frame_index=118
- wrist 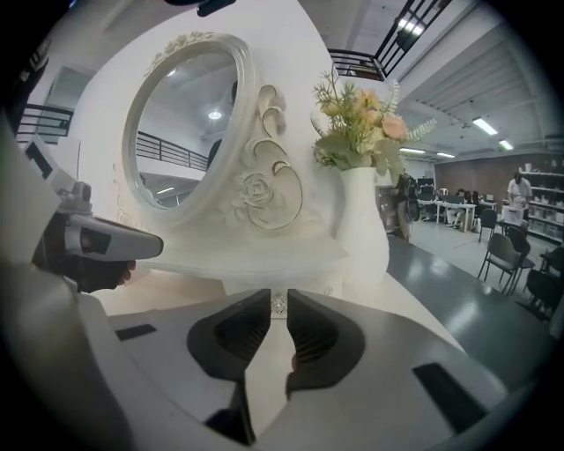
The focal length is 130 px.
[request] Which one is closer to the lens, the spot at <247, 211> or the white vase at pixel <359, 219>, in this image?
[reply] Of the spot at <247, 211> and the white vase at pixel <359, 219>, the camera is closer to the white vase at pixel <359, 219>.
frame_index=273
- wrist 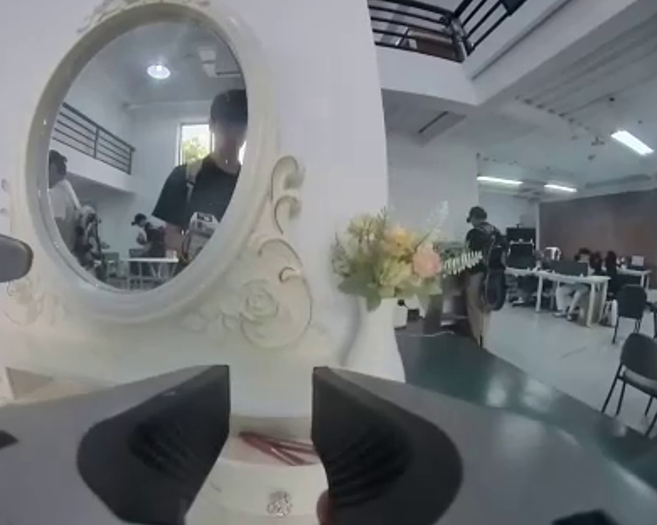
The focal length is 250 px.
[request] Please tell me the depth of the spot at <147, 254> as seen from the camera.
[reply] The distance from the camera to the spot at <147, 254> is 35.9 cm.
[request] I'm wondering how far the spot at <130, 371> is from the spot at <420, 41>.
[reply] As the crow flies, the spot at <420, 41> to the spot at <130, 371> is 342.5 cm.
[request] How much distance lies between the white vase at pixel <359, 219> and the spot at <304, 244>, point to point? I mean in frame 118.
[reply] The straight-line distance between the white vase at pixel <359, 219> and the spot at <304, 244> is 9.5 cm.
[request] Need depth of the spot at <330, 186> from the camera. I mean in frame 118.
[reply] From the lens, the spot at <330, 186> is about 26.3 cm away.
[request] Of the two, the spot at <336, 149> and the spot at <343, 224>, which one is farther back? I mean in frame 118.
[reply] Comparing the spot at <343, 224> and the spot at <336, 149>, the more distant object is the spot at <343, 224>.
